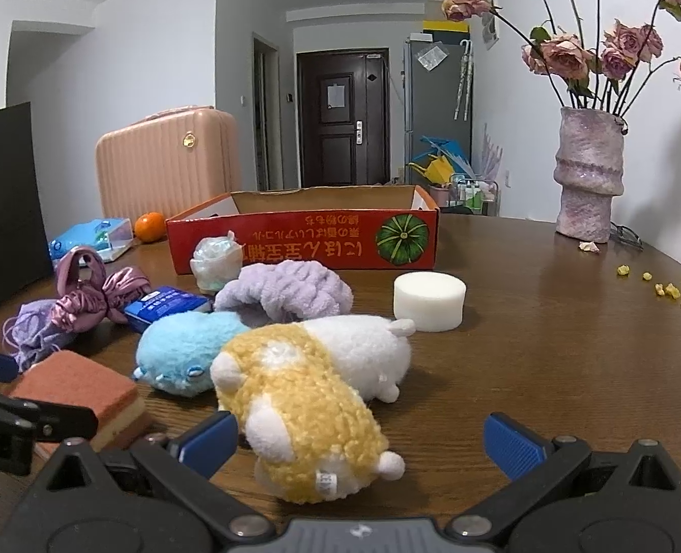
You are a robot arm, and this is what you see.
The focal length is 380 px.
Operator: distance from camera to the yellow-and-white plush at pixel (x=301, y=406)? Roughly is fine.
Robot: Roughly 138 mm.
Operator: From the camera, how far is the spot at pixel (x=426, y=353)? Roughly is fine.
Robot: Roughly 265 mm.
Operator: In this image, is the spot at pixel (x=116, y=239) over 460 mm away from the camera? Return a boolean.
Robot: True
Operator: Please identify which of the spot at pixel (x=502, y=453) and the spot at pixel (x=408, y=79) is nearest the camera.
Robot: The spot at pixel (x=502, y=453).
